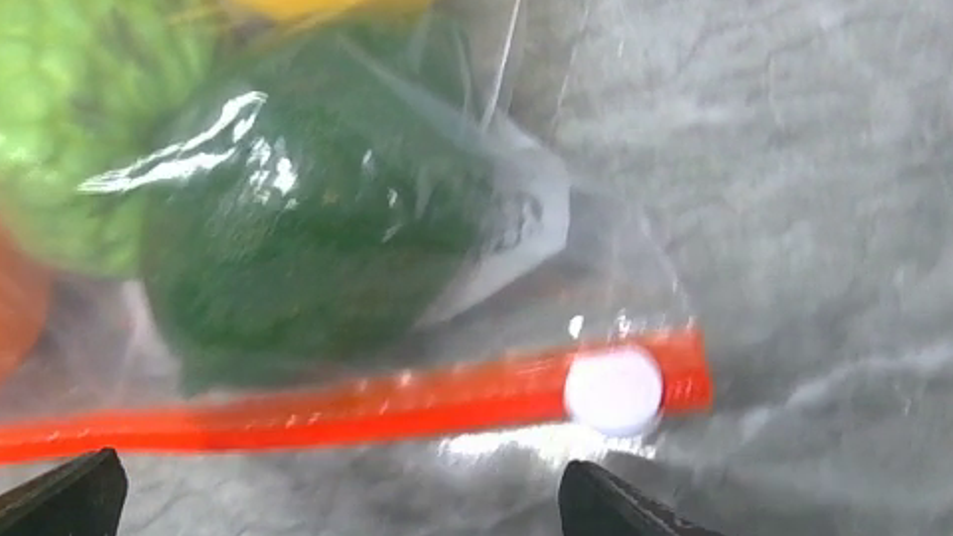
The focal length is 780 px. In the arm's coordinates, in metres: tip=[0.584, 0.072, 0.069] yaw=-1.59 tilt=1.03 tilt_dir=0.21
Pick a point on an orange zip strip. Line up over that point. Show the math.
Orange zip strip: at (447, 405)
Going straight down, the gripper lands at: (417, 473)
Error right in the image: about 0.014 m
Error up in the image: about 0.015 m
Image right, in the arm's axes = (cos(yaw), sin(yaw)) = (cos(-1.59), sin(-1.59)) = (-0.019, -1.000)
Image up, in the arm's axes = (-sin(yaw), cos(yaw)) = (1.000, -0.019)
Move = error right * image right + error up * image up = 0.014 * (-0.019, -1.000) + 0.015 * (1.000, -0.019) = (0.015, -0.014) m
Target = tip + move = (0.584, 0.072) + (0.015, -0.014) = (0.599, 0.058) m
Distance to move = sqrt(0.015^2 + (-0.014)^2) = 0.021 m
Lined up already (within 0.02 m)? 0.021 >= 0.02, so no
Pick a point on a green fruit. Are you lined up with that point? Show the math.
Green fruit: at (86, 38)
Going straight down, the gripper lands at: (417, 473)
Error right in the image: about -0.046 m
Error up in the image: about 0.085 m
Image right, in the arm's axes = (cos(yaw), sin(yaw)) = (cos(-1.59), sin(-1.59)) = (-0.019, -1.000)
Image up, in the arm's axes = (-sin(yaw), cos(yaw)) = (1.000, -0.019)
Move = error right * image right + error up * image up = -0.046 * (-0.019, -1.000) + 0.085 * (1.000, -0.019) = (0.086, 0.044) m
Target = tip + move = (0.584, 0.072) + (0.086, 0.044) = (0.670, 0.116) m
Distance to move = sqrt(0.086^2 + 0.044^2) = 0.097 m
Lined up (within 0.02 m)? 0.097 >= 0.02, so no
